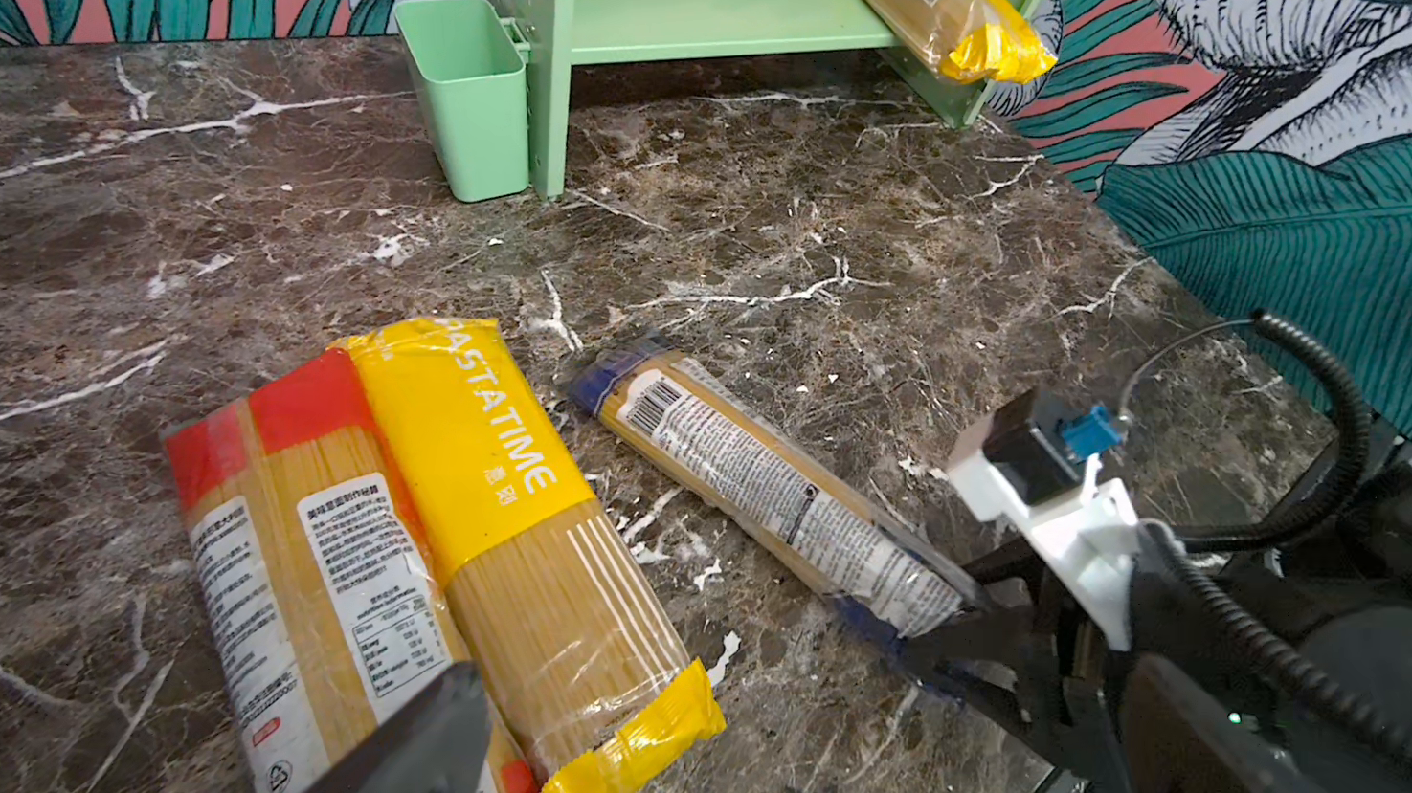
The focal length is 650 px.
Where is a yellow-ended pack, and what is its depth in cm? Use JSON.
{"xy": [598, 686], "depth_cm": 28.6}
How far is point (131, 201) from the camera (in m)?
0.40
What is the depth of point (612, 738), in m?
0.27
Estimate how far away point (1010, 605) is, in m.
0.31
